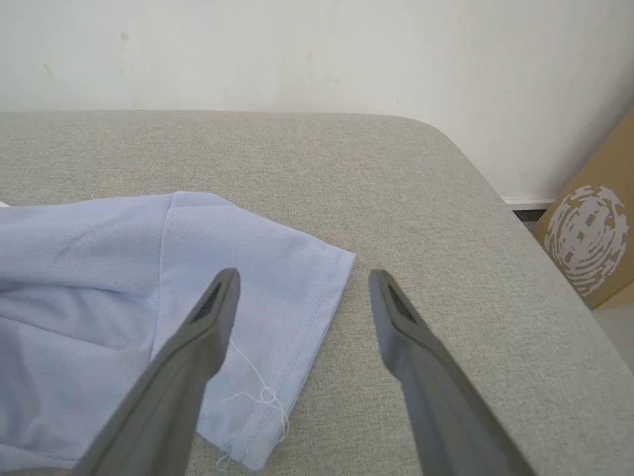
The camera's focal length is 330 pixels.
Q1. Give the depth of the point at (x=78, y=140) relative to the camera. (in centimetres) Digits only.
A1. 31.5

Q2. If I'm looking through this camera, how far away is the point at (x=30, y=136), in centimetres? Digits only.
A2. 31.6

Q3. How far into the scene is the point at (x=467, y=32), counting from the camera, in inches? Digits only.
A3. 20.1

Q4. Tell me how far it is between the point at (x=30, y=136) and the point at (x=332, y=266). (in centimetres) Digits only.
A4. 34.2

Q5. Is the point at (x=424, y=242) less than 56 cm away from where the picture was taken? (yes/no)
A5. Yes

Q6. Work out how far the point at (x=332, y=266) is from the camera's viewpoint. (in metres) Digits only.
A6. 0.227

